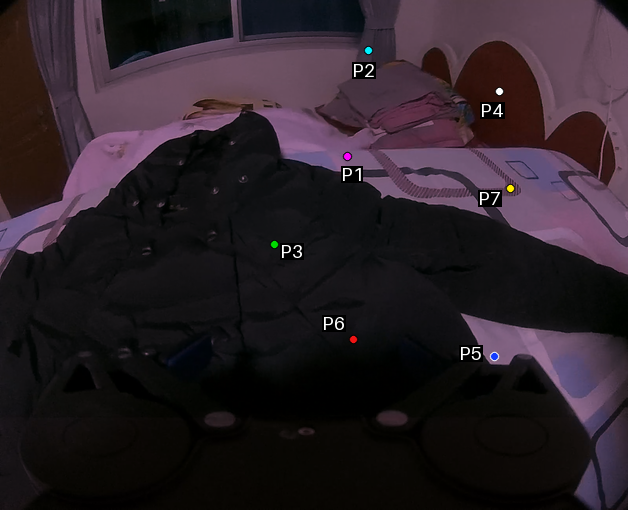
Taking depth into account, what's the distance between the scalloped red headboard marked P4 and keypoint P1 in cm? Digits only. 109.0
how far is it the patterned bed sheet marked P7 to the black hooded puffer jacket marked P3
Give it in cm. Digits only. 41.1
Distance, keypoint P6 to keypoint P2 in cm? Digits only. 176.0
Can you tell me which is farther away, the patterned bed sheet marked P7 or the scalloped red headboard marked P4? scalloped red headboard
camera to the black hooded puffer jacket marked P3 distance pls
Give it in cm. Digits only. 26.3
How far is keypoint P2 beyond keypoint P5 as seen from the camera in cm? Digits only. 113.1
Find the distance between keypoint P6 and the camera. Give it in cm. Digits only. 19.4
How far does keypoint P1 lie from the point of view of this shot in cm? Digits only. 46.6
